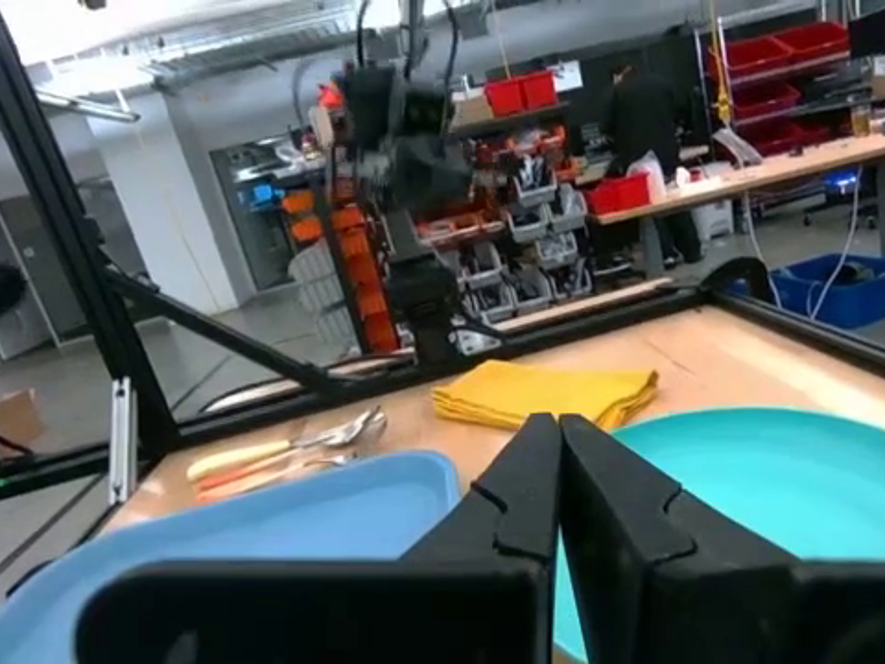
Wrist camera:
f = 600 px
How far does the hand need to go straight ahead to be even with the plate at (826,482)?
0.207 m.

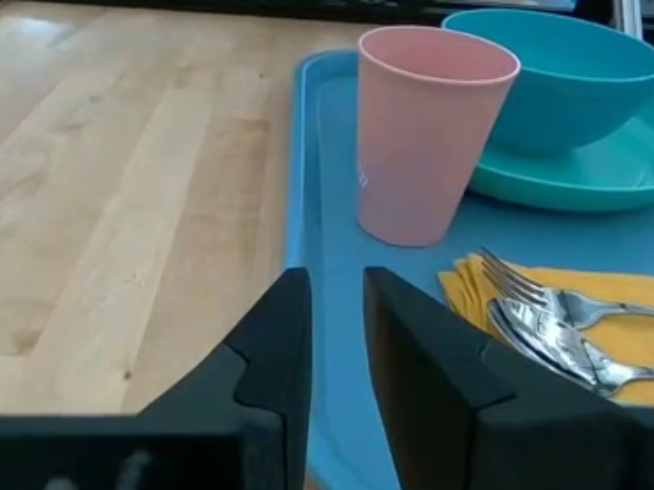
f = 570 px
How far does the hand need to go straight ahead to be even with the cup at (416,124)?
0.186 m.

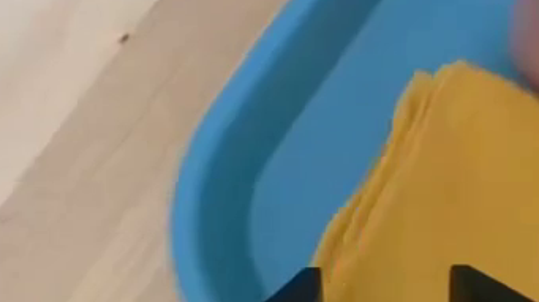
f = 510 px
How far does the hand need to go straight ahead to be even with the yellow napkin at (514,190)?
0.072 m.

